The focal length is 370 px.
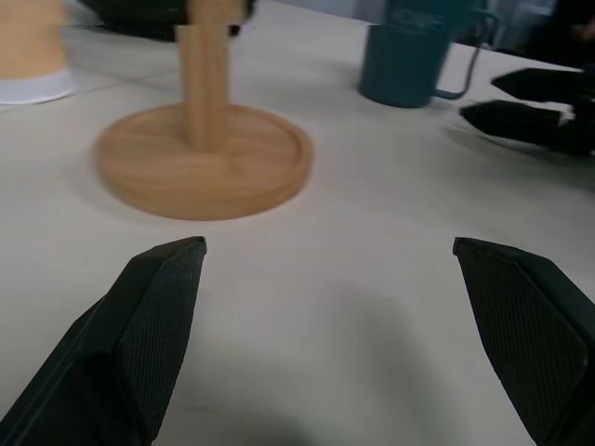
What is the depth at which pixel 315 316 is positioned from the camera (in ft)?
0.452

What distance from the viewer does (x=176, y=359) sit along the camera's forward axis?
0.080 m

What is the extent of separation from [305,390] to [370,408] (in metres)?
0.020

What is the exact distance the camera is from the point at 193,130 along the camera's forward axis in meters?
0.205

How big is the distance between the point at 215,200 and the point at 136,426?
125 millimetres

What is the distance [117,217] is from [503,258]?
6.40 inches

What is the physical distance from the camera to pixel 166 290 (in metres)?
0.076

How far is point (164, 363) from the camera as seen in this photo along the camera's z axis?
0.241ft

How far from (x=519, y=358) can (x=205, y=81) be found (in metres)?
0.179

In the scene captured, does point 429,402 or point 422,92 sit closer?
point 429,402

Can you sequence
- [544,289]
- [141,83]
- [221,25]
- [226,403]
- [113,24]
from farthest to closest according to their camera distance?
1. [113,24]
2. [141,83]
3. [221,25]
4. [226,403]
5. [544,289]

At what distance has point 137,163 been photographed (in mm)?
194

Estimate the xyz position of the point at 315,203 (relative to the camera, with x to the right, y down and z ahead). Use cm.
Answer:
(1.0, -1.1, 20.3)

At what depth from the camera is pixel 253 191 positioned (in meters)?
0.186

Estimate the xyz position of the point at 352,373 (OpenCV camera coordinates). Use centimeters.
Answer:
(1.8, 5.0, 12.0)

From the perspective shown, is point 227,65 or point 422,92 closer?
point 227,65

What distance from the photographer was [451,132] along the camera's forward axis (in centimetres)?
30.5
